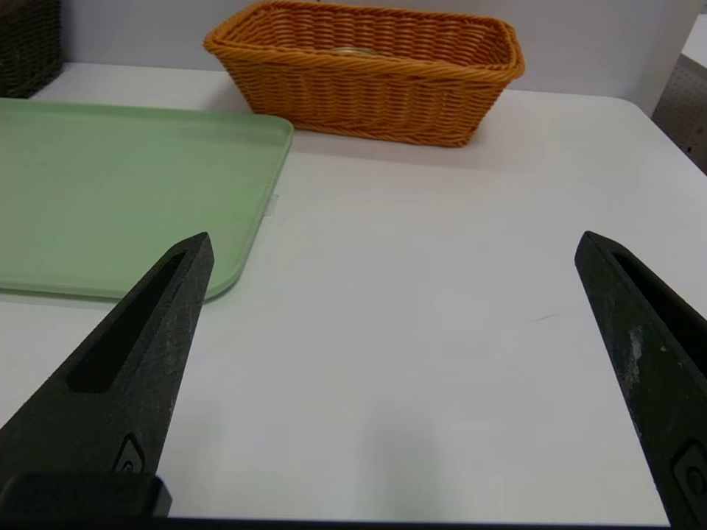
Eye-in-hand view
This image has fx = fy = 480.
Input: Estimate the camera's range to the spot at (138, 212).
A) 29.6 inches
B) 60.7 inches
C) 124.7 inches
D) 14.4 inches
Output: D
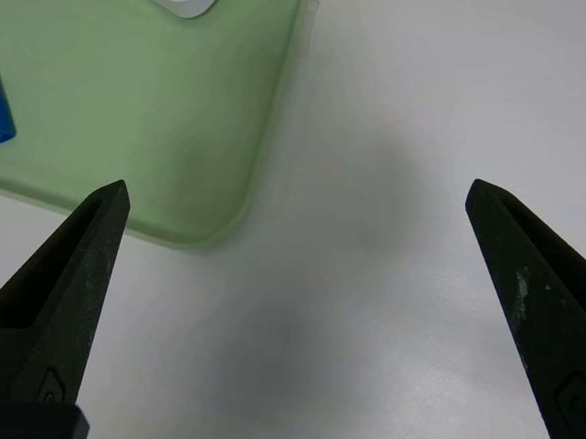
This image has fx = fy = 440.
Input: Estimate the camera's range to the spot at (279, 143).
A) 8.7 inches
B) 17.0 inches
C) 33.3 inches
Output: A
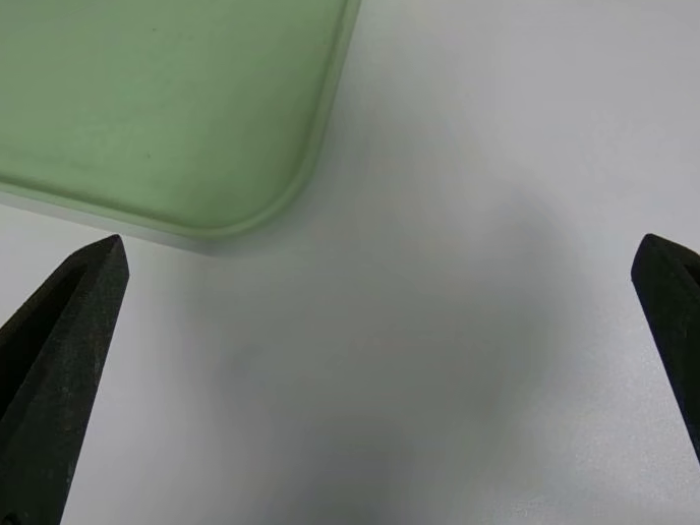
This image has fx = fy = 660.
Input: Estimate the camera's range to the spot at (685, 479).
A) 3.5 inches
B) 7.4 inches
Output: B
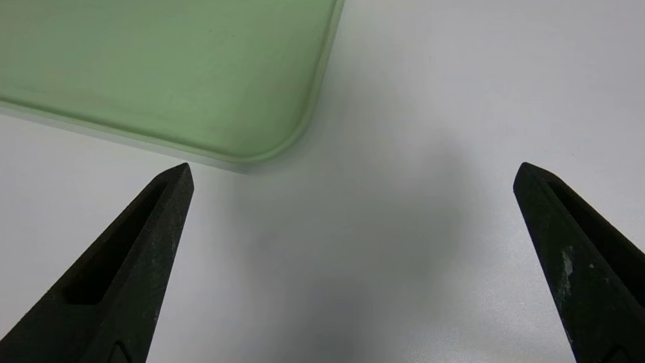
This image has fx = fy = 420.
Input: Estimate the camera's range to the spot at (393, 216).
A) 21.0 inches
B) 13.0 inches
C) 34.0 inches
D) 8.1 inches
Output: D
